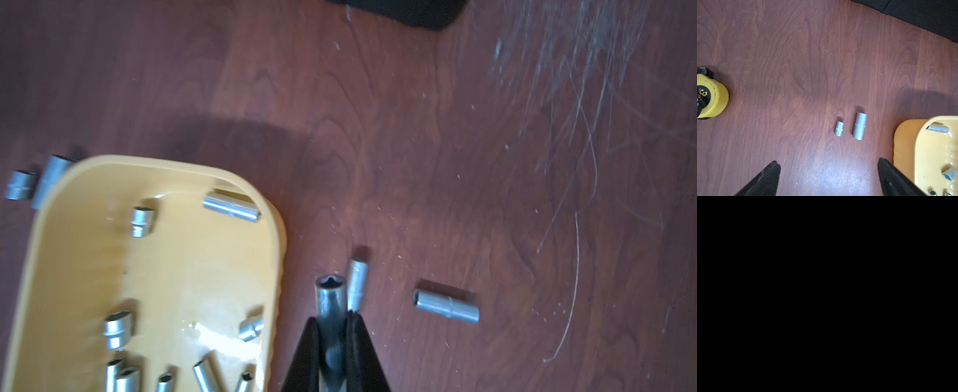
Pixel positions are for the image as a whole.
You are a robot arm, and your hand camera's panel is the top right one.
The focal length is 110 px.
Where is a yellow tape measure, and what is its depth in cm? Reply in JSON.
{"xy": [701, 97], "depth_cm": 16.2}
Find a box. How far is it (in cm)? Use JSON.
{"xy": [904, 144], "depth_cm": 18.7}
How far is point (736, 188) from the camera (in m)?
0.185
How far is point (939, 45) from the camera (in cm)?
25.3
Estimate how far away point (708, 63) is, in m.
0.189
